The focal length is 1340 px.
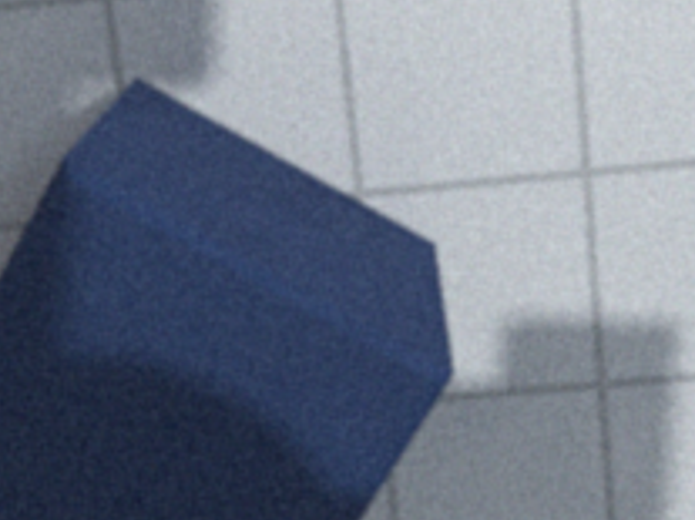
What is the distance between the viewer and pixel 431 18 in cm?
17.6

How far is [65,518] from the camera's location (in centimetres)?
14.8

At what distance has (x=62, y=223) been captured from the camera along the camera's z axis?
137 mm

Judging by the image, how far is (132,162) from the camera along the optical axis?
146 mm

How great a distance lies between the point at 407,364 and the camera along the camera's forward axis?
0.141 m

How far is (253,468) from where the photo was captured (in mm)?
145

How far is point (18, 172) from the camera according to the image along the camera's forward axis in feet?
0.603

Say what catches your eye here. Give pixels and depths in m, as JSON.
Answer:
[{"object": "cube", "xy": [179, 390], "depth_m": 0.143}]
